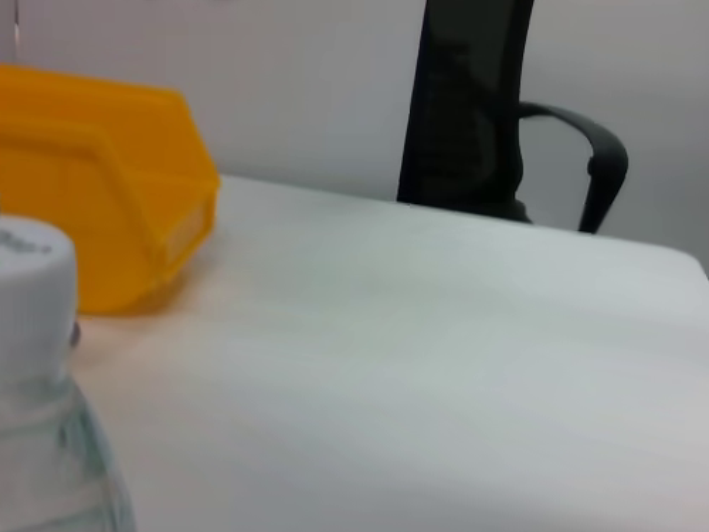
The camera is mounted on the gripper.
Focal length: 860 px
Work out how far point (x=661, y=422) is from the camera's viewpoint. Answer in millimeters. 497
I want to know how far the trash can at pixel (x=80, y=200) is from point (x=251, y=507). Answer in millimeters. 215
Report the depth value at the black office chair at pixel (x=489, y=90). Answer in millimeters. 1829
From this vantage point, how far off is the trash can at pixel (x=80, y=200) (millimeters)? 490
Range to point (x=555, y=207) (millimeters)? 2741
